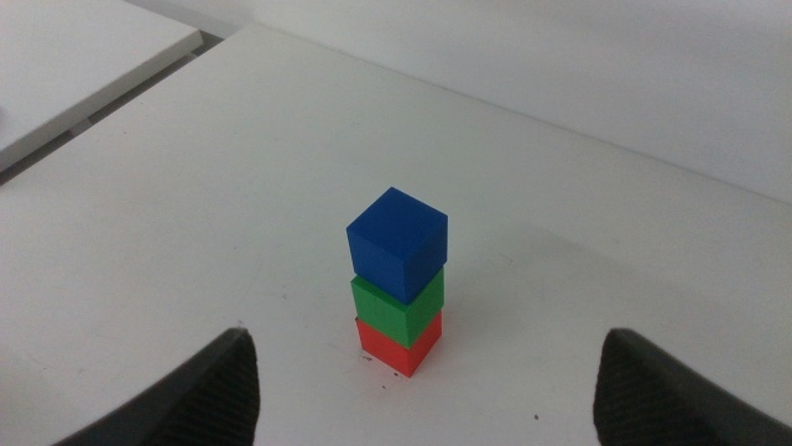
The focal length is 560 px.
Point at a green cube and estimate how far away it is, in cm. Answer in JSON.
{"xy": [397, 320], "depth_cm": 40.1}
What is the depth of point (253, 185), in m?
0.618
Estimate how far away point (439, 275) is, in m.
0.409
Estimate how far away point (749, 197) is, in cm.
57.4
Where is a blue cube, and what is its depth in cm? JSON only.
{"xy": [397, 234], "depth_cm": 36.5}
